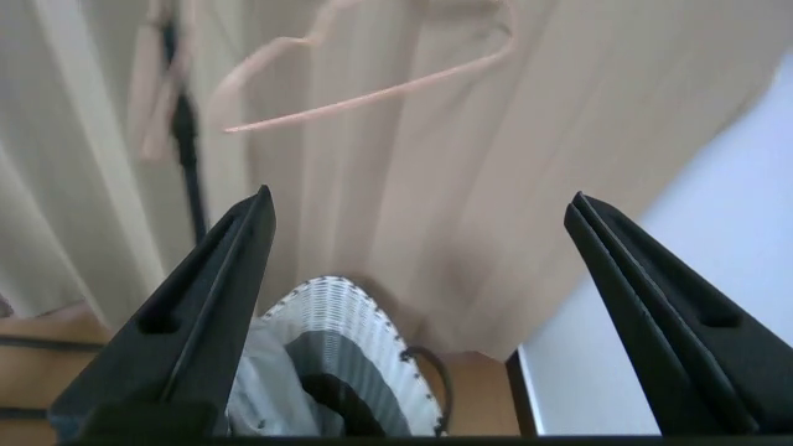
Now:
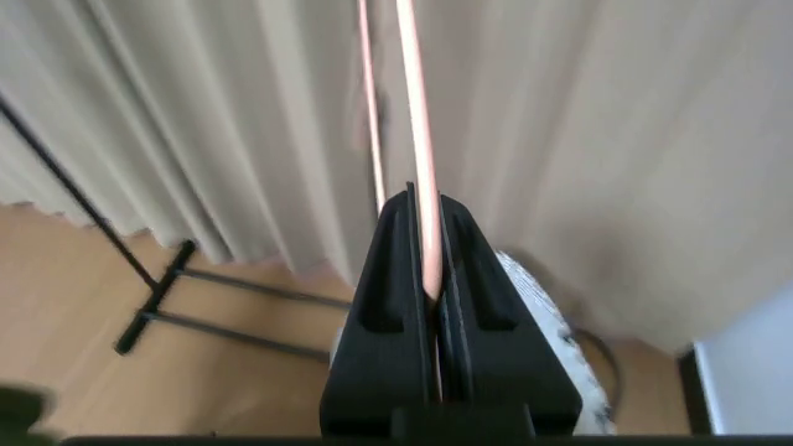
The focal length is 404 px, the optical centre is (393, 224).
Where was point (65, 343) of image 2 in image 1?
out of view
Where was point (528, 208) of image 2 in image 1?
[367, 234]
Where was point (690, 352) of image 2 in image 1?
[514, 356]
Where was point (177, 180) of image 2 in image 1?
out of view
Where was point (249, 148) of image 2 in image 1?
[32, 171]
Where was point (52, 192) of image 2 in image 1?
out of view
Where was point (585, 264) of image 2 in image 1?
[423, 285]
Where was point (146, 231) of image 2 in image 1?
out of view
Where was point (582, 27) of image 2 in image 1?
[401, 63]
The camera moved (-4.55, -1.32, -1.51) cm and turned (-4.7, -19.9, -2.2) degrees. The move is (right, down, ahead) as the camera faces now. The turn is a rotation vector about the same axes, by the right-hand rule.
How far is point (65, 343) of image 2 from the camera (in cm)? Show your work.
Match in image 1: out of view, so can't triangulate
Depth ≈ 114.9 cm
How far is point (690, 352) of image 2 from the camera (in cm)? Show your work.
Match in image 1: (514, 356)
Lens distortion: small
Corrected for the turn = (514, 356) rotated by (4.7, 19.9, 2.2) degrees = (681, 349)
Parallax in x = 681 - 690 = -9 px, too small to triangulate
Depth ≈ 110.5 cm
